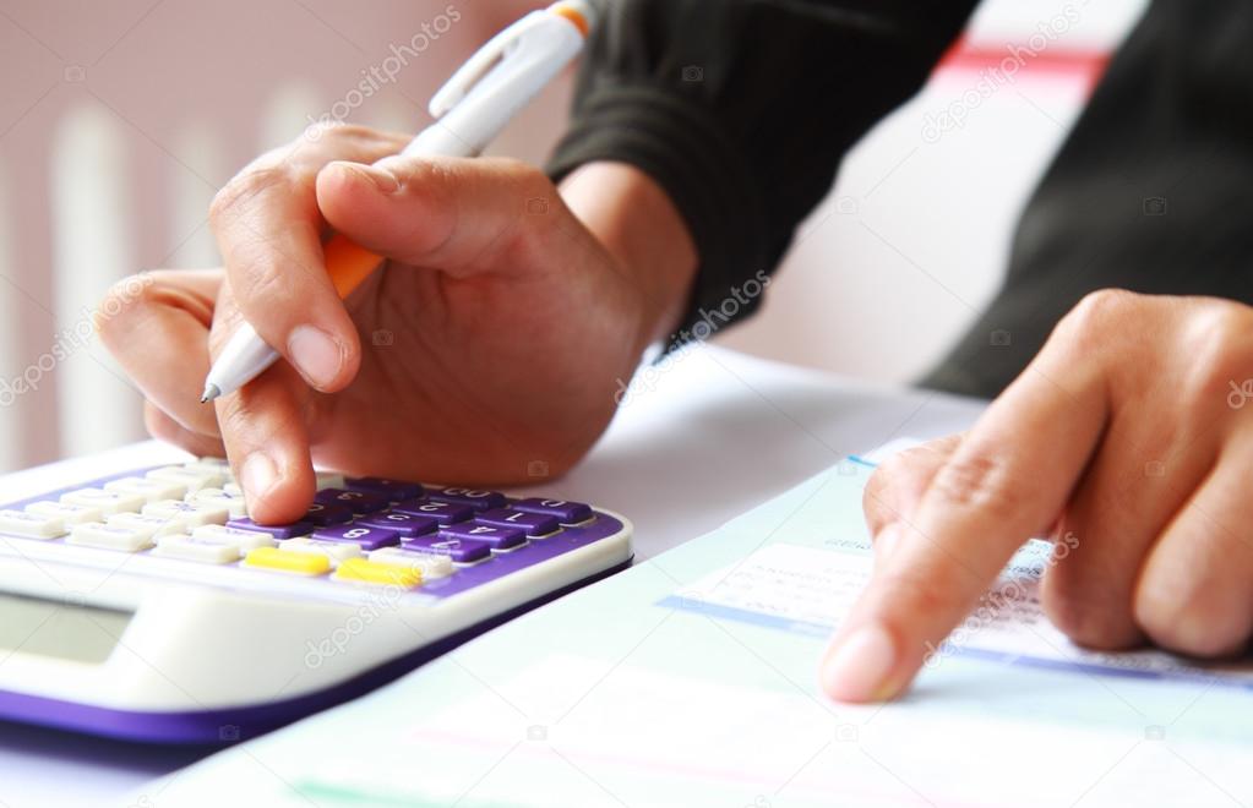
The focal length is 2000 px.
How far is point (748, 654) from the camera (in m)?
0.336
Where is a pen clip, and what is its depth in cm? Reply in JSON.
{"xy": [481, 64], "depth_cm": 46.1}
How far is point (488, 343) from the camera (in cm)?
47.1
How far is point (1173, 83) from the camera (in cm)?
59.9
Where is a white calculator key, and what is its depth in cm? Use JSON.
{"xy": [199, 549], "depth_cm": 34.8}
